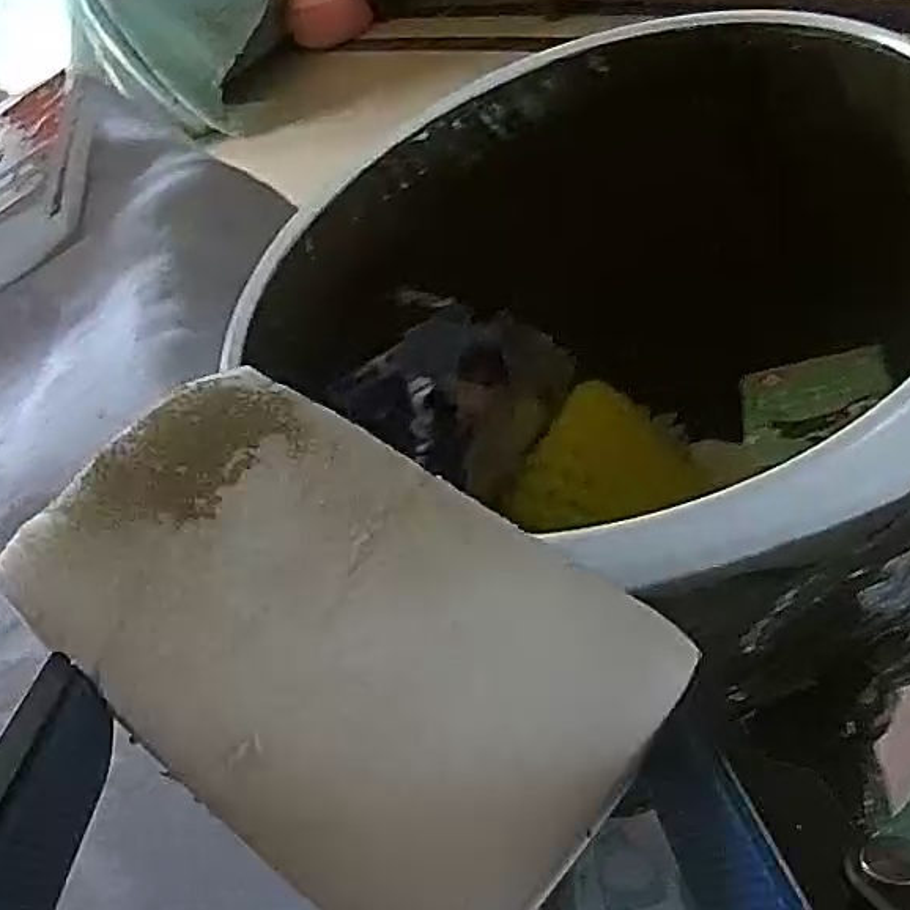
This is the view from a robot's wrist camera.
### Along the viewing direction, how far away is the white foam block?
About 0.087 m

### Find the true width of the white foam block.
About 0.042 m

